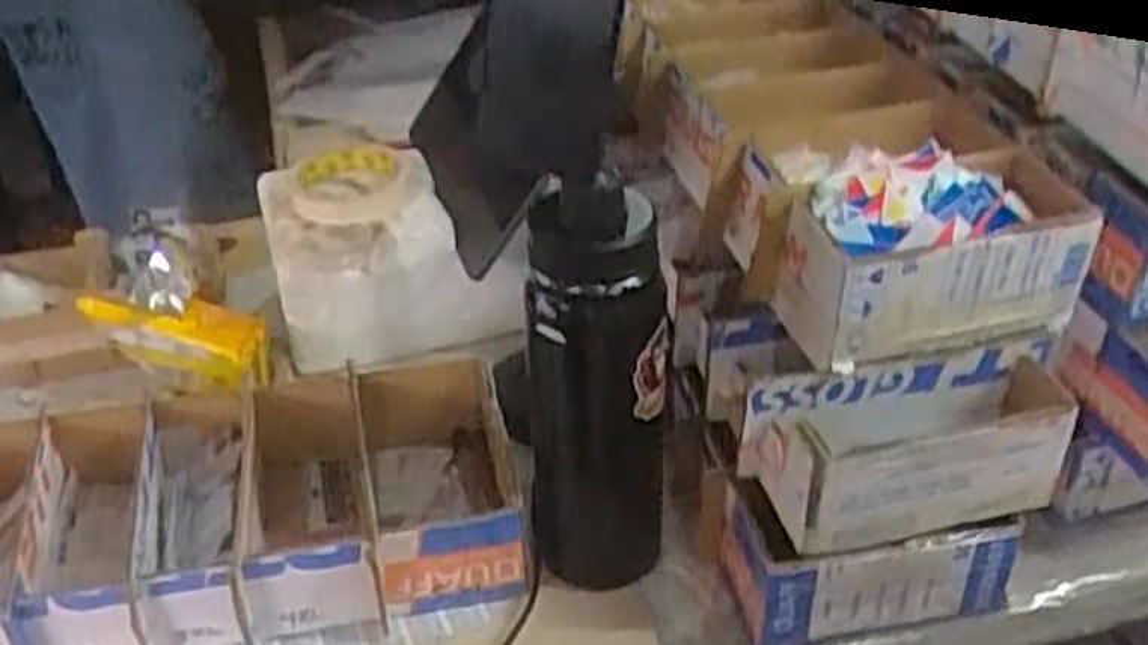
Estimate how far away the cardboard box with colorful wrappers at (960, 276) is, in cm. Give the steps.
Opposite edges: (770, 301), (1102, 220)
Actual size ≈ 19.1 cm
Apparent size = √((1102 - 770)² + (301 - 220)²) = 342 px
Focal length ≈ 1130 px
Depth = focal length · actual size / apparent size = 1130 · 19.1 / 342 = 63.1 cm
